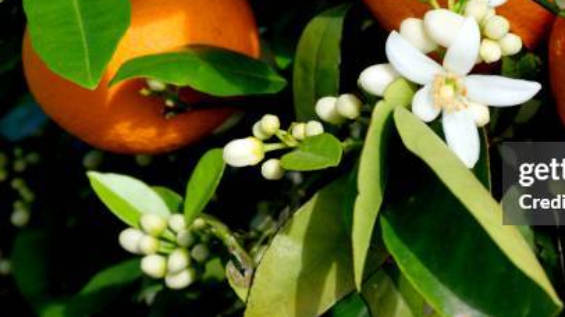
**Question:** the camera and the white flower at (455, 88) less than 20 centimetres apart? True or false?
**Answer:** false

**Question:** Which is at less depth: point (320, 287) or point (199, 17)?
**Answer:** point (320, 287)

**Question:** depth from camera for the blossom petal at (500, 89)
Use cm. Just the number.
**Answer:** 36.0

